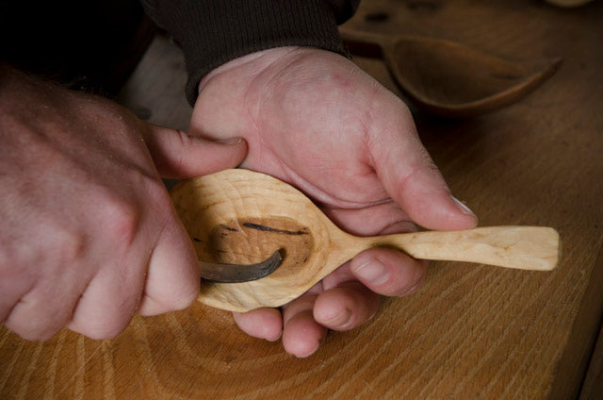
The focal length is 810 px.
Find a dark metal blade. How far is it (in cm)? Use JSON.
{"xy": [239, 270], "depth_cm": 35.9}
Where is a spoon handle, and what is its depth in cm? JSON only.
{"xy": [480, 245], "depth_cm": 31.0}
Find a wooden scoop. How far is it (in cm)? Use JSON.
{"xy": [316, 240], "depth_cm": 36.2}
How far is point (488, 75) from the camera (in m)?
0.481
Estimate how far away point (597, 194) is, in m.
0.394
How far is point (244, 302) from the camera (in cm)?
35.7
